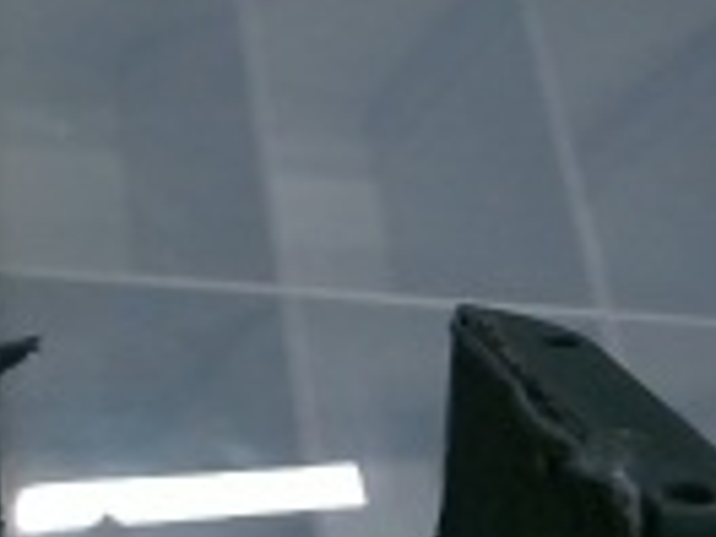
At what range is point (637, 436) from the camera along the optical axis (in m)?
0.084

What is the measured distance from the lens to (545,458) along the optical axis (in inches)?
3.41

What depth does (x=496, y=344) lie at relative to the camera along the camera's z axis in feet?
0.324

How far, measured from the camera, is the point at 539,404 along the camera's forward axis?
0.090 metres

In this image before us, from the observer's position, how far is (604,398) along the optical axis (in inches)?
3.52
